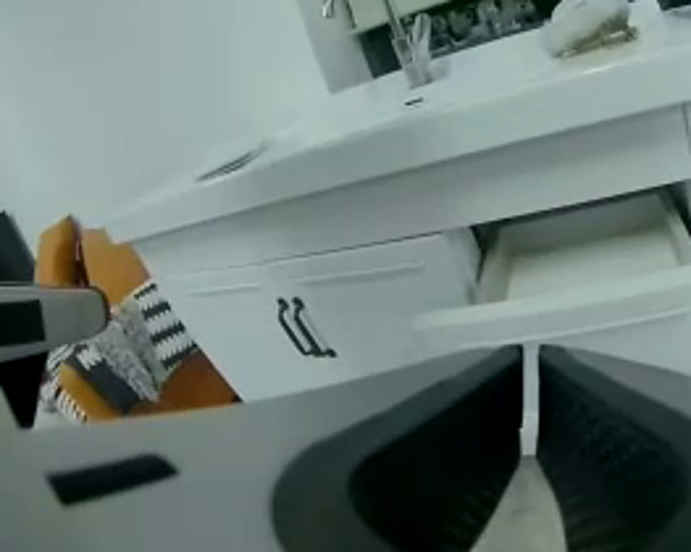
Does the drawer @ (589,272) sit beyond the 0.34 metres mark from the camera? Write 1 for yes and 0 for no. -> 1
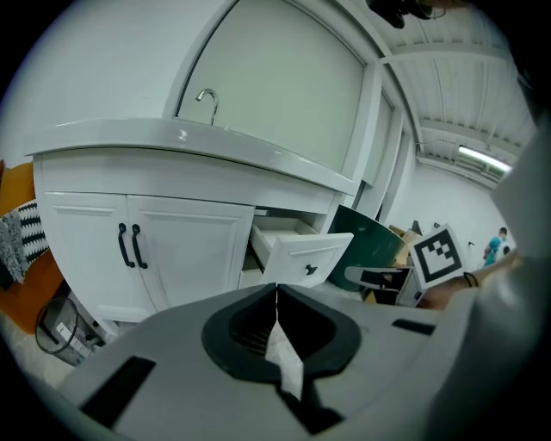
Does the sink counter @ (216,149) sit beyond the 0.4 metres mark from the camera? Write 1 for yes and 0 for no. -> 0
